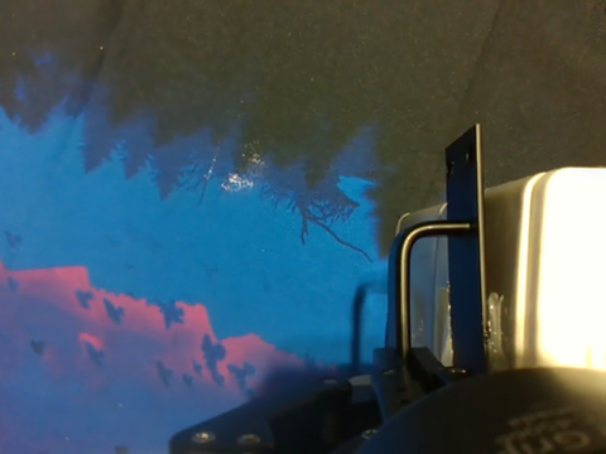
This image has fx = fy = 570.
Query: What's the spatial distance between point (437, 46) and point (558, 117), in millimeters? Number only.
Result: 95
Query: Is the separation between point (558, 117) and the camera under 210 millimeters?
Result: No.
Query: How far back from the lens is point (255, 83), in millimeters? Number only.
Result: 370
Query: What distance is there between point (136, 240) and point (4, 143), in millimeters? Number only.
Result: 100
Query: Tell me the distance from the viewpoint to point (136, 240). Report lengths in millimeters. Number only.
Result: 361
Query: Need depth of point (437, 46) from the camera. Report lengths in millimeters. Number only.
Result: 380
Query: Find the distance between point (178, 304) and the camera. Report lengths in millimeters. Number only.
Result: 361
